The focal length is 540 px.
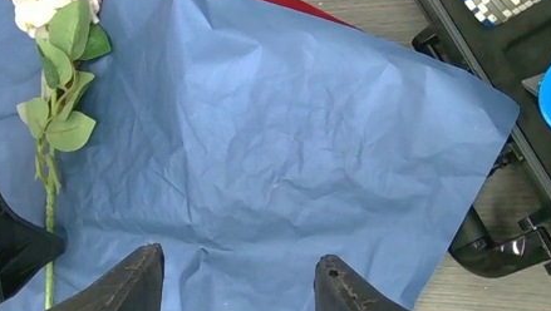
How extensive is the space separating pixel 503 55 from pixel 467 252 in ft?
0.38

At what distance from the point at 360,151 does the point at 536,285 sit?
0.13 metres

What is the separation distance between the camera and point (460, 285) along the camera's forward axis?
13.45 inches

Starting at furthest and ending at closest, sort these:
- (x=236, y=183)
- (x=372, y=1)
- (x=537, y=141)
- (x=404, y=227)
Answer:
1. (x=372, y=1)
2. (x=236, y=183)
3. (x=404, y=227)
4. (x=537, y=141)

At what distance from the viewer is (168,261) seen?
395 mm

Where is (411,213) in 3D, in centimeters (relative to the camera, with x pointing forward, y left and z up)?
(33.3, -8.2, -3.6)

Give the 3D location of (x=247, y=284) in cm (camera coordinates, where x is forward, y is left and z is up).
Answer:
(37.3, 2.0, -9.0)

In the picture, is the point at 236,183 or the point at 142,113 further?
the point at 142,113

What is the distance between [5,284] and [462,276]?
0.31 metres

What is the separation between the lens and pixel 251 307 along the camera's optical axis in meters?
0.37

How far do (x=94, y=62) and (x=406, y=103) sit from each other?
0.855 feet

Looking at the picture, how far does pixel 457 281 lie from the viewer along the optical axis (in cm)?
34.3

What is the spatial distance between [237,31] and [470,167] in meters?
0.16

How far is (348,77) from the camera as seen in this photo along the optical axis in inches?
12.77

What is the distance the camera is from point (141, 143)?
396mm

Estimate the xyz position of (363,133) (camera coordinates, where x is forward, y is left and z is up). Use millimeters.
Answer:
(328, -52, 12)

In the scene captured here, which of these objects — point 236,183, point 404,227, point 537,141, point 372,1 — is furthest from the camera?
point 372,1

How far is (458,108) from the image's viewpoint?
29.4cm

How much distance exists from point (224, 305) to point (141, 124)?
0.475 ft

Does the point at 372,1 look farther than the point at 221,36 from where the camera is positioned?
Yes

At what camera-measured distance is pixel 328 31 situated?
12.82 inches

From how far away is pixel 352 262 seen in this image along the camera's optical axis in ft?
1.15

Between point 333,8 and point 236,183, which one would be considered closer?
point 236,183
